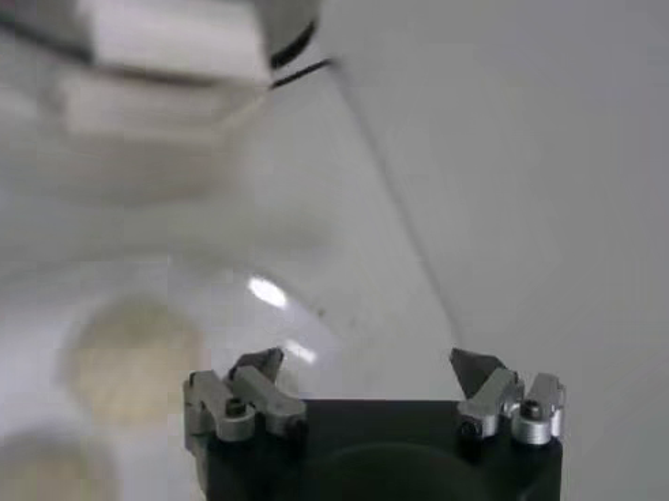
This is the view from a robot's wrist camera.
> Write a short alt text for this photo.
A blurry close view of a gripper above a pale surface, with round, cream-coloured items at the lower left.
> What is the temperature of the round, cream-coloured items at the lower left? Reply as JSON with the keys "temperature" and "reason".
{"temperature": null, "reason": "A photo can't show how hot or cold the items are."}
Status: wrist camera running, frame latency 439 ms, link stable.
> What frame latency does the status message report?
439 ms
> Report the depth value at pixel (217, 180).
38.7 cm from the camera.
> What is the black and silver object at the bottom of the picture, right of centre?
It looks like a robot gripper with two small fingers.
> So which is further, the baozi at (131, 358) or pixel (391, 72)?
It would be pixel (391, 72).
